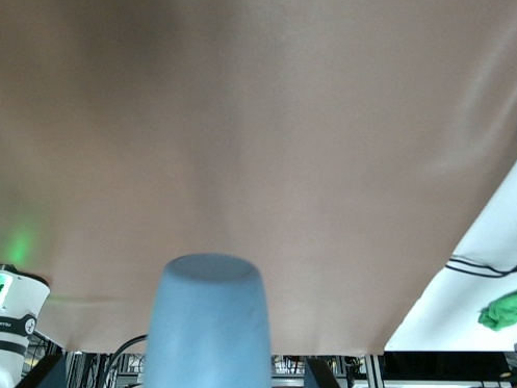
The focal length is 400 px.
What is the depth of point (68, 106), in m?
0.523
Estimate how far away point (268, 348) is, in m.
0.198
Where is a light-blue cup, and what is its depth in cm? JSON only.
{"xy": [206, 378], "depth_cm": 17.4}
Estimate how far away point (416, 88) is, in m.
0.474
